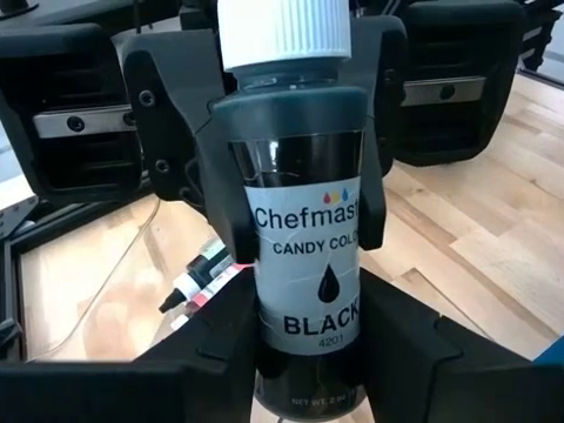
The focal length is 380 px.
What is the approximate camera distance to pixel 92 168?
6.11 inches

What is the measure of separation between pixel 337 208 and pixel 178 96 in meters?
0.06

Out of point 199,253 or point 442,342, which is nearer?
point 442,342

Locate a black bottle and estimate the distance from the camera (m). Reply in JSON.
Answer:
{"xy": [304, 270], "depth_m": 0.078}

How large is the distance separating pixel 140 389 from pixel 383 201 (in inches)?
2.59

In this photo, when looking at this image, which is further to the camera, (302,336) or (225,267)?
(225,267)

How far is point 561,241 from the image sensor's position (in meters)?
0.37

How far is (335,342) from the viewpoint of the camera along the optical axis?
8.3cm

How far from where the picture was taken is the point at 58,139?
143 millimetres

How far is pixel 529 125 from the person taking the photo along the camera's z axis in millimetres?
489

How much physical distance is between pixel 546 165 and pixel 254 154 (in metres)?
0.47

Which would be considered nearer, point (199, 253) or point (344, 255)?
point (344, 255)

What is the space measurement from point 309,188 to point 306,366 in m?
0.04

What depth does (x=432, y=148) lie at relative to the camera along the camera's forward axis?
0.17 metres

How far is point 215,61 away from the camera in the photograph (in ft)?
0.39

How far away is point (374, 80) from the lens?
117mm

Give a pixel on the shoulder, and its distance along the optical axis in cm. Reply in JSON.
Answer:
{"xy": [299, 159], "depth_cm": 7.3}

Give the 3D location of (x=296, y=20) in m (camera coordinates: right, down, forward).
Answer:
(0.003, -0.034, 0.068)

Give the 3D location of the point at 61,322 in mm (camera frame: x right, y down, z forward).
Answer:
(-227, 114, 382)
